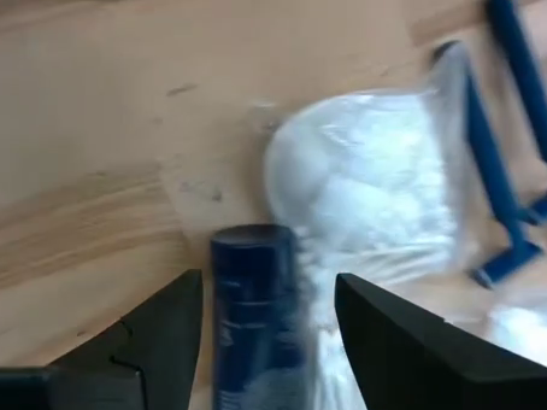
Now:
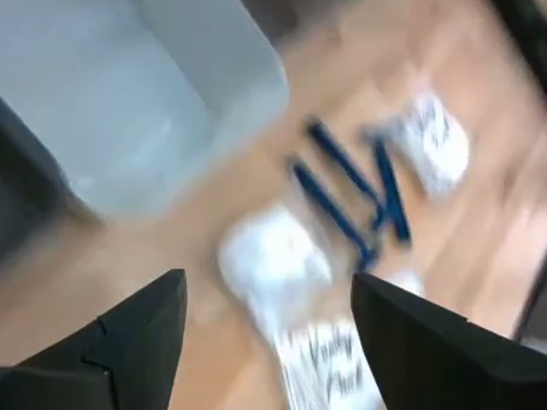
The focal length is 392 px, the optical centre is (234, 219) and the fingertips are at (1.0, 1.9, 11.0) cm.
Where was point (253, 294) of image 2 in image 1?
[313, 226]
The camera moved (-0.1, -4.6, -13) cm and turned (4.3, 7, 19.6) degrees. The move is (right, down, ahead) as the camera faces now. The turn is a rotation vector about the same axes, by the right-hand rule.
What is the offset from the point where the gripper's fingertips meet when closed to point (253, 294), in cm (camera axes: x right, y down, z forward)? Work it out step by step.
Match in image 1: (313, 226)
Lens distortion: small
Corrected for the turn = (313, 226) rotated by (-4.3, -7, -19.6) degrees = (268, 236)
Shift in y = 236 − 294 = -58 px
Pixels from centre = 236 − 219 = 17 px
Depth = (focal length × move down − pixels from centre × move ahead) / shift = (392 × (-4.6) − 17 × (-13)) / (-58) = (-1803.2 − (-221)) / (-58) = -1582.2 / (-58) = 27.3 cm
Right of the camera = (x − centre x) × depth / focal length = (253 − 234) × 27.3 / 392 = 1.3 cm
Down from the camera = (y − centre y) × depth / focal length = (294 − 219) × 27.3 / 392 = 5.2 cm
From the fingertips = (right, down, depth) − fingertips = (1.3, 5.2, 27.3) − (1.0, 1.9, 11.0) = (0.3, 3.3, 16.3) cm
Would closing now pinch that exact spot? no
